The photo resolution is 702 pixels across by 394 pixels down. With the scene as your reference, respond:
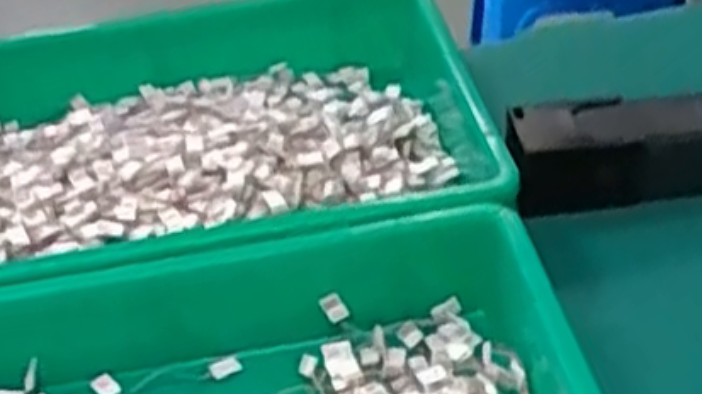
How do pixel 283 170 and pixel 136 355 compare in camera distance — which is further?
pixel 283 170

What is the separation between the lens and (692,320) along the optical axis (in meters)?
0.84

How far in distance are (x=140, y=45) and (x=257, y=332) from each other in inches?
10.56

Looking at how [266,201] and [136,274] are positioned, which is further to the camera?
[266,201]

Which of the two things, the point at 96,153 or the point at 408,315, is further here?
the point at 96,153

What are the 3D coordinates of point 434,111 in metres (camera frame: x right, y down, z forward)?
(0.064, -0.066, 0.874)

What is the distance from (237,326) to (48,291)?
114 millimetres

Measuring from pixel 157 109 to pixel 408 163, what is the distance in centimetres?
19.4

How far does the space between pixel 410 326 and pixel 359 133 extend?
0.20 m

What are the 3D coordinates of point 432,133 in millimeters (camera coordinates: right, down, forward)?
(60, -47, 836)

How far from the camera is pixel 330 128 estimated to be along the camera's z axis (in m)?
0.84

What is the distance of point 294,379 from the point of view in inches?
26.13

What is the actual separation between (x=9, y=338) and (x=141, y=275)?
86 millimetres

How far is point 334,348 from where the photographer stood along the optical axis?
0.68 m

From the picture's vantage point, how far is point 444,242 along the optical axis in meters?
0.68

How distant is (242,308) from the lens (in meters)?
0.67

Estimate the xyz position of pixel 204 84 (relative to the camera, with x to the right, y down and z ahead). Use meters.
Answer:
(-0.116, -0.090, 0.887)

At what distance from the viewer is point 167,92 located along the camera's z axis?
85.8 centimetres

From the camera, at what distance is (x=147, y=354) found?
67.8 cm

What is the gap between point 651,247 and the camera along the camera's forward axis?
0.80 meters

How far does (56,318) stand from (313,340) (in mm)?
155

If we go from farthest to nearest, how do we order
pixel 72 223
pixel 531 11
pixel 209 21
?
1. pixel 531 11
2. pixel 209 21
3. pixel 72 223

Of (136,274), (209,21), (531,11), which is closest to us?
(136,274)
